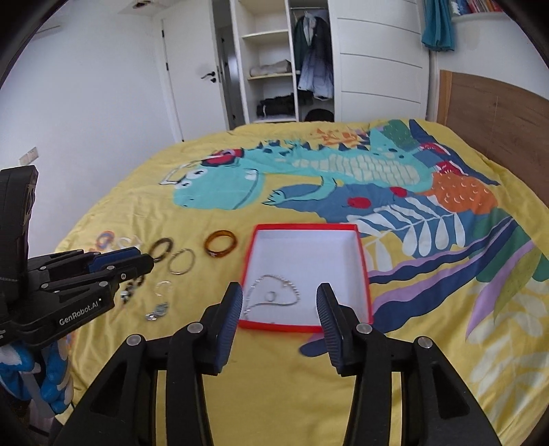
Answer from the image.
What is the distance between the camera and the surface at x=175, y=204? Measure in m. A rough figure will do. 0.60
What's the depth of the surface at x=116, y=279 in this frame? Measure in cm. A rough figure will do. 12
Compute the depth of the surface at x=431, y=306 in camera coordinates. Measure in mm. 276
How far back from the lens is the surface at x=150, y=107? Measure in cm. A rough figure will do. 165
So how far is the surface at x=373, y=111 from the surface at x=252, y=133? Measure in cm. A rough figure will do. 91
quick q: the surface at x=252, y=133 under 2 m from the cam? yep
